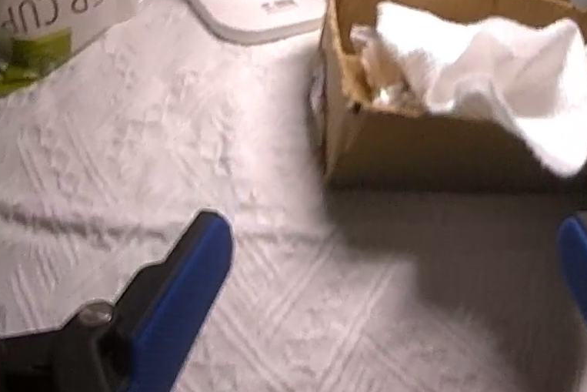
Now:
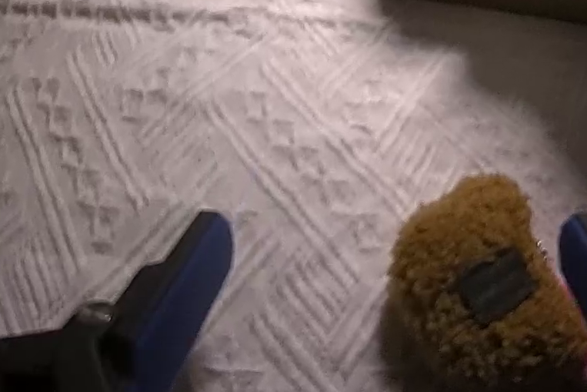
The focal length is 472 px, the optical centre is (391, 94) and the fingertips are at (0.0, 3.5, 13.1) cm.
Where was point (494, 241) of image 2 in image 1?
out of view
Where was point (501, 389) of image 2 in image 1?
out of view
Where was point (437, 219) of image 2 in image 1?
out of view
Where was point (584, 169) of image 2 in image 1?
[532, 381]
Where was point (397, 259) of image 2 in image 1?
out of view
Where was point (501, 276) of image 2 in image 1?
out of view
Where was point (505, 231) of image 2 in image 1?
out of view
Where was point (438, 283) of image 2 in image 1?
out of view
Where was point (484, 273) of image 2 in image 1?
out of view
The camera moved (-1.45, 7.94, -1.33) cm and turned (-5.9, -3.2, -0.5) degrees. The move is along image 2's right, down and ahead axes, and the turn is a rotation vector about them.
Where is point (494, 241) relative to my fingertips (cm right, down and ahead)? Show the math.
Match in image 1: out of view, so can't triangulate
Depth by eye ≈ 13.1 cm
Right of the camera ≈ 3.0 cm
Down from the camera ≈ 4.3 cm
From the fingertips = (right, down, depth) - fingertips = (3.0, 4.3, 13.1) - (0.0, 3.5, 13.1) = (3.0, 0.8, 0.0) cm
If I closed now, would that point be between the fingertips? maybe
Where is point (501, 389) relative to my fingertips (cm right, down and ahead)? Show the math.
Match in image 1: out of view, so can't triangulate
Depth by eye ≈ 11.3 cm
Right of the camera ≈ 3.1 cm
Down from the camera ≈ 8.4 cm
From the fingertips = (right, down, depth) - fingertips = (3.1, 8.4, 11.3) - (0.0, 3.5, 13.1) = (3.1, 4.9, -1.8) cm
If I closed now, would that point be between the fingertips? no
